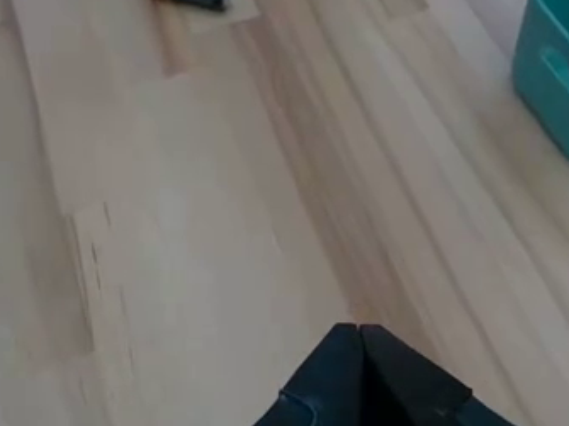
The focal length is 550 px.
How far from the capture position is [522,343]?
0.23 meters

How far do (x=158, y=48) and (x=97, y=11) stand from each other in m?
0.05

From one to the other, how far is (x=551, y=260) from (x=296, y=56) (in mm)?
172

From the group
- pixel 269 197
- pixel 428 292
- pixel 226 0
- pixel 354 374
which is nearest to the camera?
pixel 354 374

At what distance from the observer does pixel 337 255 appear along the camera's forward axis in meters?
0.26

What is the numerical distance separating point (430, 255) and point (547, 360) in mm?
67

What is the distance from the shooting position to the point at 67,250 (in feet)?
0.85

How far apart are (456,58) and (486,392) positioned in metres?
0.18

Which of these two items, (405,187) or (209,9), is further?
(209,9)

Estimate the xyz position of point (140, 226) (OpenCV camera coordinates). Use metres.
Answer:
(-0.069, 0.007, 0.265)

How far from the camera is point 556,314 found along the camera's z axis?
0.781 feet

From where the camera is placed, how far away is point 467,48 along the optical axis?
315 mm

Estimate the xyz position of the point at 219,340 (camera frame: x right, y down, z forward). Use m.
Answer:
(-0.028, 0.055, 0.237)

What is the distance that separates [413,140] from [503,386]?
129 mm

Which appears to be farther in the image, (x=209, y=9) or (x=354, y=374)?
(x=209, y=9)

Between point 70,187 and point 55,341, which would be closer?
point 55,341

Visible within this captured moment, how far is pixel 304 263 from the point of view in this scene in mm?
253

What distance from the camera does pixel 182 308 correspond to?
24.4 centimetres

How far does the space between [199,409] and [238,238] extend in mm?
80

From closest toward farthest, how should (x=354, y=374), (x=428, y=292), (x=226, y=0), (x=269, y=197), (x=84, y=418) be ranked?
(x=354, y=374)
(x=84, y=418)
(x=428, y=292)
(x=269, y=197)
(x=226, y=0)

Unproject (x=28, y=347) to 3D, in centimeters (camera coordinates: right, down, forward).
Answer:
(-11.1, 5.8, 23.7)

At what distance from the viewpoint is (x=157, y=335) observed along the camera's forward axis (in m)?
0.24

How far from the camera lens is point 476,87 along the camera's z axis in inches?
11.87
